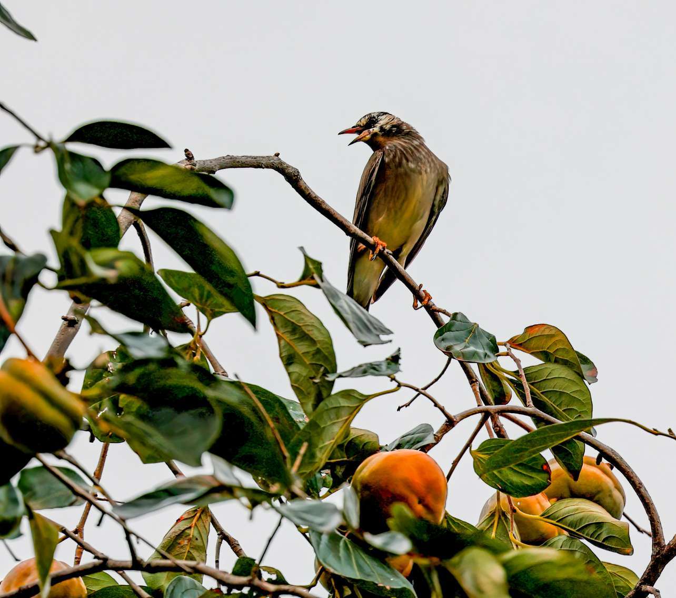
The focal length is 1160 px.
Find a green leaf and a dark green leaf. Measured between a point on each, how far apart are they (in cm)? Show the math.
Green leaf: pixel (189, 495), depth ≈ 74.5 cm
Dark green leaf: pixel (538, 442), depth ≈ 88.3 cm
Offset in the image plane ≈ 24.9 cm
Depth offset = 88.3 − 74.5 = 13.8 cm
Distance = √(offset in the image plane² + depth offset²) = √(24.9² + 13.8²) = 28.5 cm
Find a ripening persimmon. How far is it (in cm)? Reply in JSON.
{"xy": [399, 487], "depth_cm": 95.4}
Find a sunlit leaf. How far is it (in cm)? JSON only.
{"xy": [204, 255], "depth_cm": 87.4}
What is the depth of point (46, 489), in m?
0.789
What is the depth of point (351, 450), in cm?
111.7
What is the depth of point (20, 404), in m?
0.703
